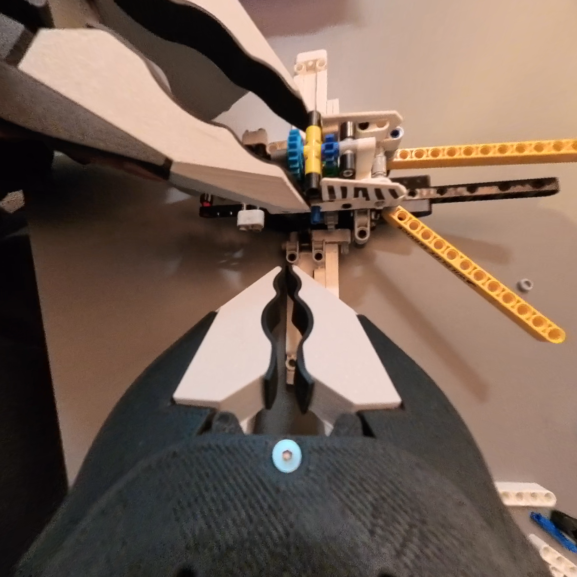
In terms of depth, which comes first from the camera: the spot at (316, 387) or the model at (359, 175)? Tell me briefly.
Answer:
The spot at (316, 387) is closer.
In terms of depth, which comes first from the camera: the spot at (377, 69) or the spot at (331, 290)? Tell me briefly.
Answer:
The spot at (331, 290) is closer.
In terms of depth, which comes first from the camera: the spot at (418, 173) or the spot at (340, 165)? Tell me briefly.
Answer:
The spot at (340, 165) is closer.
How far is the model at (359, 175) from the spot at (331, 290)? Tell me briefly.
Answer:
About 6.6 centimeters, straight-line.
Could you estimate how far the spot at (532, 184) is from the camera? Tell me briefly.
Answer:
The camera is 13.8 centimeters from the spot at (532, 184).
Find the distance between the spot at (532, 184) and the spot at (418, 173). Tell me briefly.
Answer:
Close to 6.4 centimeters.
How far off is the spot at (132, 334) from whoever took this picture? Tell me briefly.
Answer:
Around 15.5 centimeters.
